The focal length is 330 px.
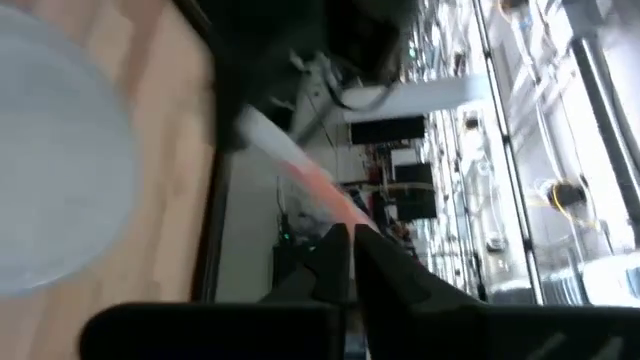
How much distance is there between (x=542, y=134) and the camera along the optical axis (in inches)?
142.83

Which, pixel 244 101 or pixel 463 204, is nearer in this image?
pixel 244 101

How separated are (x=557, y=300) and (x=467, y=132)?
8.208 ft

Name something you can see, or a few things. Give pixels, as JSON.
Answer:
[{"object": "toothbrush", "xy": [320, 190]}]

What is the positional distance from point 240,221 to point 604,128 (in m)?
3.10

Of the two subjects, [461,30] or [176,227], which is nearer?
[176,227]

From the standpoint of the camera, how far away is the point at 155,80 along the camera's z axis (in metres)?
0.48

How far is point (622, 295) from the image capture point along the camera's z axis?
2.58m

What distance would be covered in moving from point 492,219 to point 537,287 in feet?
3.60

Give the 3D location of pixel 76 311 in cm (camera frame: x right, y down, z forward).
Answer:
(-25.6, 13.7, 33.8)

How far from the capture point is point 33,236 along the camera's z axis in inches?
11.99

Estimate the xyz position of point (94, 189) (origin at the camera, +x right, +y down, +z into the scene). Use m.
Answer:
(-0.257, 0.010, 0.369)

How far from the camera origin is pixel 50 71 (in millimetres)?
331

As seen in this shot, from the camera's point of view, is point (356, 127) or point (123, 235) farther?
point (356, 127)

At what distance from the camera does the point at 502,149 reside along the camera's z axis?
417.9 cm

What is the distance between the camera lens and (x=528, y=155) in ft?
12.69

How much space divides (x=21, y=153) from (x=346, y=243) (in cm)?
35.8

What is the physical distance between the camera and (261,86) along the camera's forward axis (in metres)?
0.17
